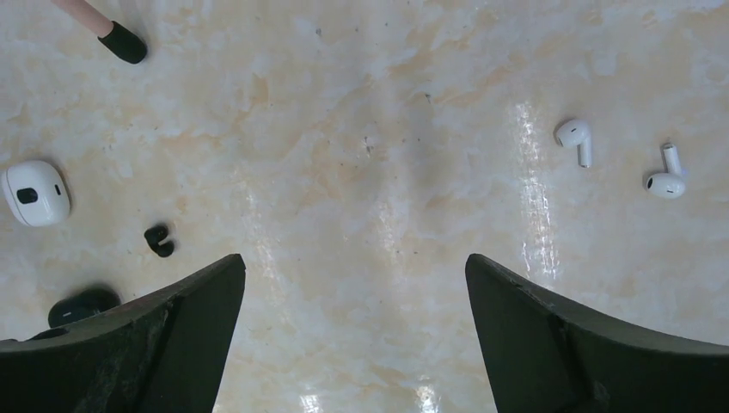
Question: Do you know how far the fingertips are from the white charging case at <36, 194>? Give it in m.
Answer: 0.302 meters in a straight line.

